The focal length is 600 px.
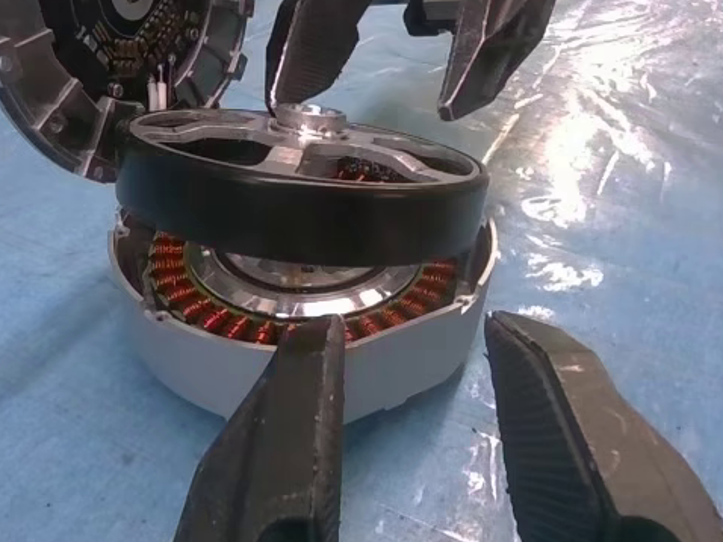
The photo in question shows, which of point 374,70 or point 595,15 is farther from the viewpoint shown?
point 595,15

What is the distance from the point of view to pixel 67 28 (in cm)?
12.8

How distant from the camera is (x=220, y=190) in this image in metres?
0.091

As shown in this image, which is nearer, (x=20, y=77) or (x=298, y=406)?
(x=298, y=406)

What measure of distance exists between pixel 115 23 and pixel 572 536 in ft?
0.467

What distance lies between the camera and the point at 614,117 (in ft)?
0.978

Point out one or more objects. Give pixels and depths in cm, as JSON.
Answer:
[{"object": "motor housing", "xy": [398, 365], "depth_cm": 12.9}]

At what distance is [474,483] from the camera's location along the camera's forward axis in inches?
5.26

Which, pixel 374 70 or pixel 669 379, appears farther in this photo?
pixel 374 70

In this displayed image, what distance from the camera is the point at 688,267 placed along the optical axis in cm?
20.4

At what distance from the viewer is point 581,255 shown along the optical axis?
0.206 metres

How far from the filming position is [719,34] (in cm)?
41.7

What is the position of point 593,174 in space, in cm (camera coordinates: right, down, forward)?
(9.6, -4.0, 25.1)

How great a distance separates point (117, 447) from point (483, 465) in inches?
3.30

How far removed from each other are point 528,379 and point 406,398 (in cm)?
6.3

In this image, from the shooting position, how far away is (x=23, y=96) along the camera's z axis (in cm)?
11.8

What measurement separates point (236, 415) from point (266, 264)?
76 millimetres

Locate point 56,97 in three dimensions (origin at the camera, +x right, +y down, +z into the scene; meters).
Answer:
(-0.065, -0.037, 0.127)
